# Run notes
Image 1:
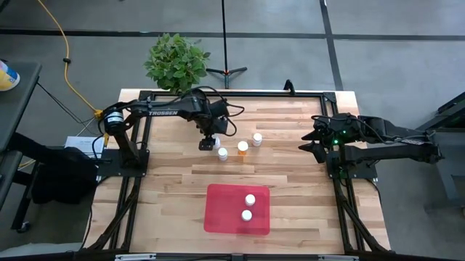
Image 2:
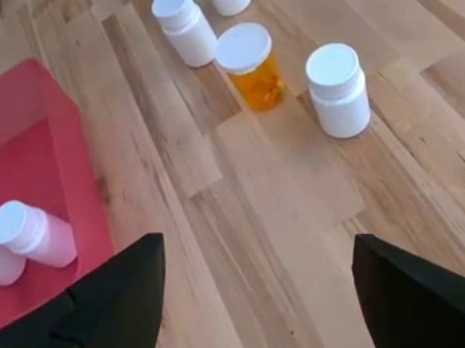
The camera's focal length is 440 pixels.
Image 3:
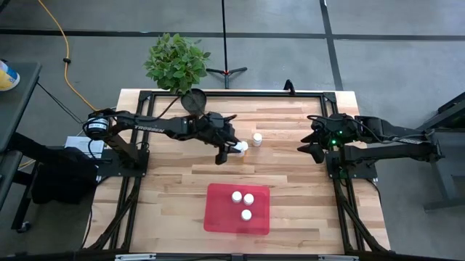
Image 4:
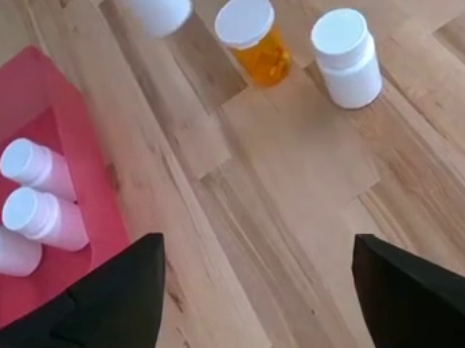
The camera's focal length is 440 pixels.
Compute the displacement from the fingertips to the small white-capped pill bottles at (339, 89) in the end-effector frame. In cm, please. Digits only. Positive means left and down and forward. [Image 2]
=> [-7, -1, 20]
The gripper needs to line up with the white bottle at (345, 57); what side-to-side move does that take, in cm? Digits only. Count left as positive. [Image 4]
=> -7
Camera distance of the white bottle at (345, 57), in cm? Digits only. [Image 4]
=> 28
